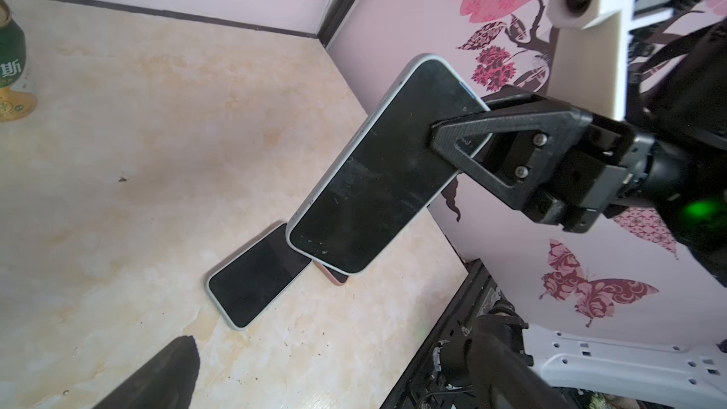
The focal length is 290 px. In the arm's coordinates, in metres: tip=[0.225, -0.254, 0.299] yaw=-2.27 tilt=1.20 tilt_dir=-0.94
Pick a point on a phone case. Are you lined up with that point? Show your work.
Phone case: at (426, 57)
Going straight down, the gripper lands at: (178, 408)
Gap right in the picture ≈ 0.033 m
Gap up in the picture ≈ 0.132 m
Picture right, in the arm's axes = (cos(yaw), sin(yaw)) = (cos(-2.27), sin(-2.27)) = (-0.644, -0.765)
Picture up, in the arm's axes = (-sin(yaw), cos(yaw)) = (0.765, -0.644)
Move = gap right * picture right + gap up * picture up = 0.033 * (-0.644, -0.765) + 0.132 * (0.765, -0.644) = (0.080, -0.110) m
Target = tip + move = (0.225, -0.254) + (0.080, -0.110) = (0.305, -0.364) m
Distance to move = sqrt(0.080^2 + (-0.110)^2) = 0.136 m
Lined up (within 0.02 m)? 0.136 >= 0.02, so no
